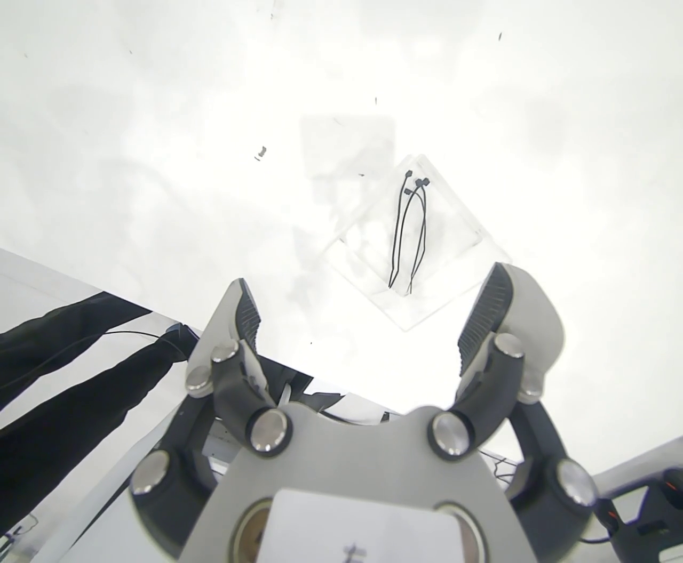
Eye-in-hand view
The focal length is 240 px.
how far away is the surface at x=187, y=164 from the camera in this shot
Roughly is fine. 19 cm.
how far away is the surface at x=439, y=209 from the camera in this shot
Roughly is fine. 18 cm.
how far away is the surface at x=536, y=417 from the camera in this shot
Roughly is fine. 7 cm.
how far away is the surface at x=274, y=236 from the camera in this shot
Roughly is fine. 21 cm.
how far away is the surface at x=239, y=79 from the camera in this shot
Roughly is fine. 16 cm.
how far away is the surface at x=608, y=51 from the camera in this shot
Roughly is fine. 14 cm.
